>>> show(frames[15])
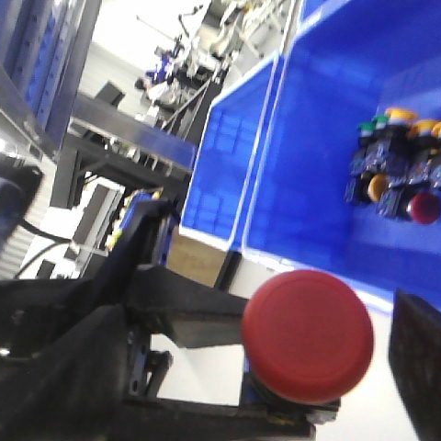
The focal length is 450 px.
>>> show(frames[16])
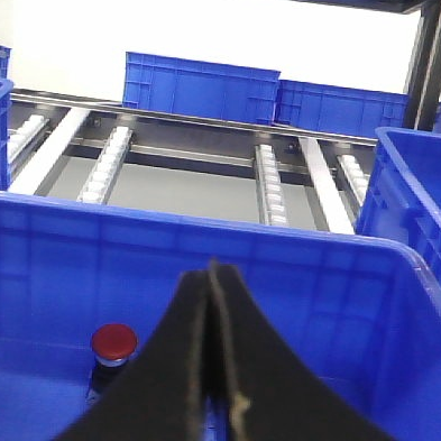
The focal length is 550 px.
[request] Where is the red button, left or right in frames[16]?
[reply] Left.
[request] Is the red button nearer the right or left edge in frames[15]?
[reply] Right.
